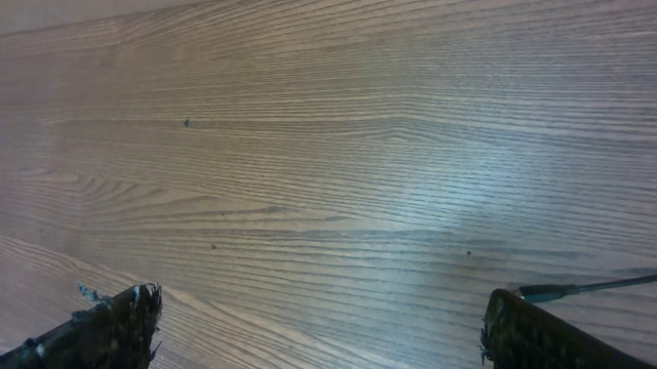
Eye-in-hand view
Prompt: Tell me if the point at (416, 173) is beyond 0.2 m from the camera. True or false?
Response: true

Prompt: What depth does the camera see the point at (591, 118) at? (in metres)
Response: 0.257 m from the camera.

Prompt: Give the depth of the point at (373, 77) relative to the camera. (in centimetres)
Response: The camera is 33.4 cm from the point at (373, 77).

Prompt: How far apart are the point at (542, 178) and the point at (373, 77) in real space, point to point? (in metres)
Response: Approximately 0.177 m.

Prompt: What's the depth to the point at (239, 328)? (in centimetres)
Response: Roughly 36.4 cm.

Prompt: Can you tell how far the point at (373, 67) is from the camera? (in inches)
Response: 13.2 in.

